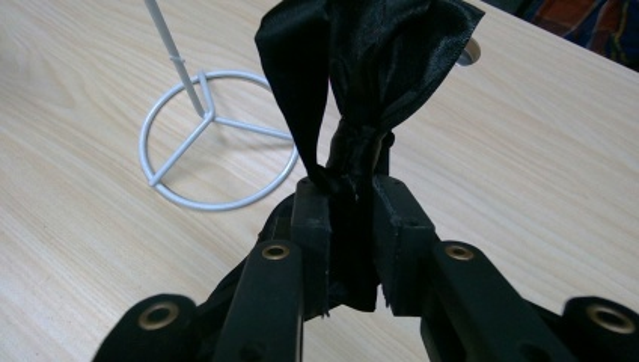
- Ranking the point at 26,58 and the point at 376,341 by distance from the camera, which comes out farther?
- the point at 26,58
- Ranking the point at 261,270 and the point at 79,148 by distance from the camera, which comes out farther?
- the point at 79,148
- Ranking the point at 368,38 and the point at 202,287 by distance from the camera, which comes out farther?
- the point at 202,287
